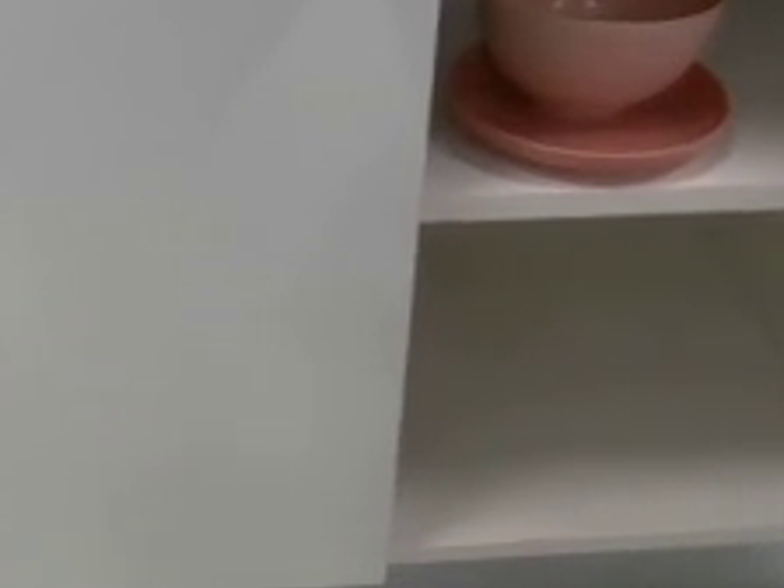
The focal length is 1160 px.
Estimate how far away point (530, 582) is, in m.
0.91
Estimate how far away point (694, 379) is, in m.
0.94
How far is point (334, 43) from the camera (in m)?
0.56
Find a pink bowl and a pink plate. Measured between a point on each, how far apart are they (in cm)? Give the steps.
Pink bowl: at (586, 54), depth ≈ 65.2 cm
Pink plate: at (663, 134), depth ≈ 67.2 cm
Gap in the image plane ≈ 6.4 cm
Depth gap = 67.2 - 65.2 = 2.0 cm
Distance = √(gap in the image plane² + depth gap²) = √(6.4² + 2.0²) = 6.7 cm
